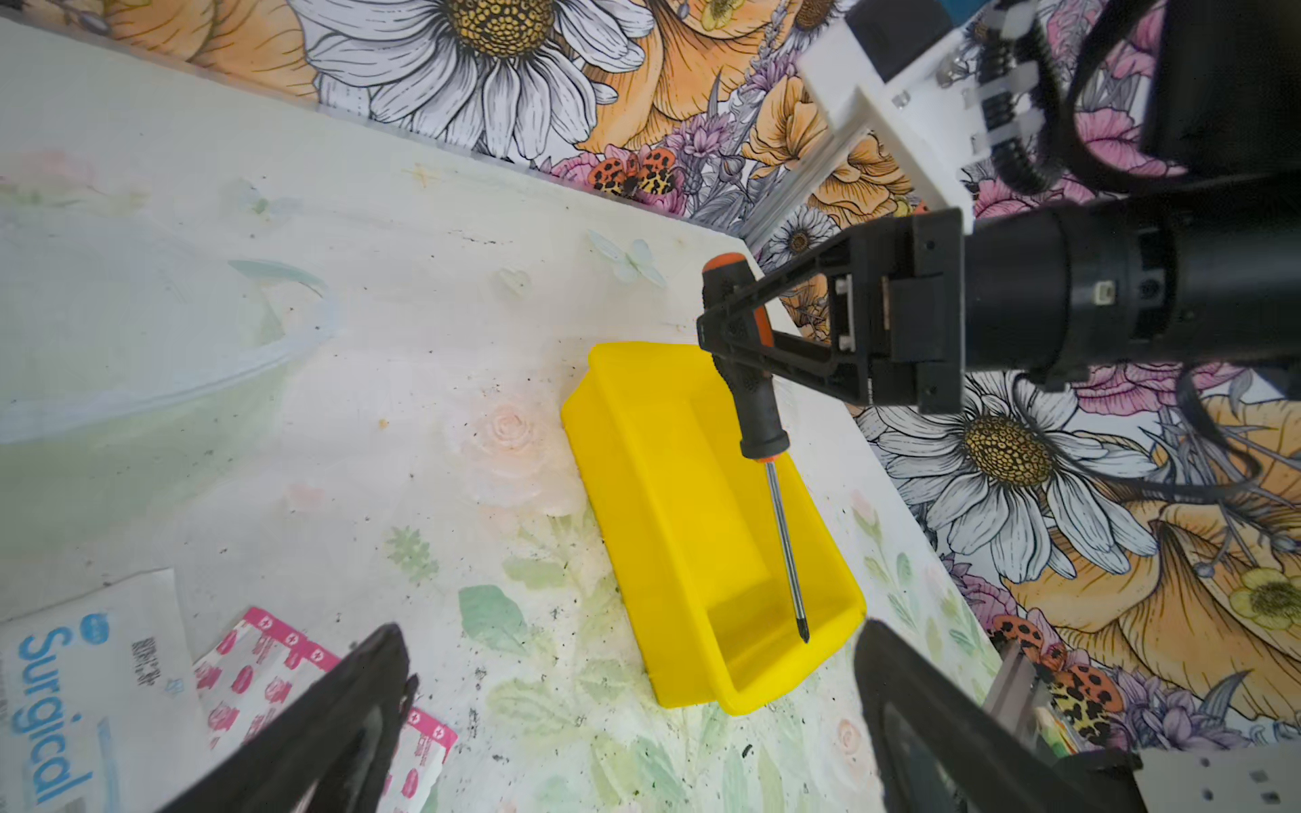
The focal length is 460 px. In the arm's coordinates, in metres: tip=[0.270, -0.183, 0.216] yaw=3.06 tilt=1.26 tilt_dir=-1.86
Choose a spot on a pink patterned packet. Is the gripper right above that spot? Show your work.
Pink patterned packet: at (264, 664)
Going straight down, the gripper lands at: (407, 760)
Offset right in the picture ~ -0.072 m
Offset up in the picture ~ 0.030 m
Picture right, in the arm's axes = (cos(yaw), sin(yaw)) = (cos(3.06), sin(3.06)) = (-0.997, 0.082)
Picture up, in the arm's axes = (-sin(yaw), cos(yaw)) = (-0.082, -0.997)
Move = offset right * picture right + offset up * picture up = -0.072 * (-0.997, 0.082) + 0.030 * (-0.082, -0.997) = (0.069, -0.036) m
Target = tip + move = (0.270, -0.183) + (0.069, -0.036) = (0.339, -0.219) m
Distance to move = sqrt(0.069**2 + (-0.036)**2) = 0.078 m
Lined up (within 0.02 m)? 0.078 >= 0.02, so no
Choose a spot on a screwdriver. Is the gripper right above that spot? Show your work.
Screwdriver: at (766, 438)
Going straight down, the gripper lands at: (407, 760)
Offset right in the picture ~ 0.100 m
Offset up in the picture ~ 0.110 m
Picture right, in the arm's axes = (cos(yaw), sin(yaw)) = (cos(3.06), sin(3.06)) = (-0.997, 0.082)
Picture up, in the arm's axes = (-sin(yaw), cos(yaw)) = (-0.082, -0.997)
Move = offset right * picture right + offset up * picture up = 0.100 * (-0.997, 0.082) + 0.110 * (-0.082, -0.997) = (-0.109, -0.101) m
Target = tip + move = (0.270, -0.183) + (-0.109, -0.101) = (0.161, -0.284) m
Distance to move = sqrt((-0.109)**2 + (-0.101)**2) = 0.149 m
Lined up (within 0.02 m)? 0.149 >= 0.02, so no
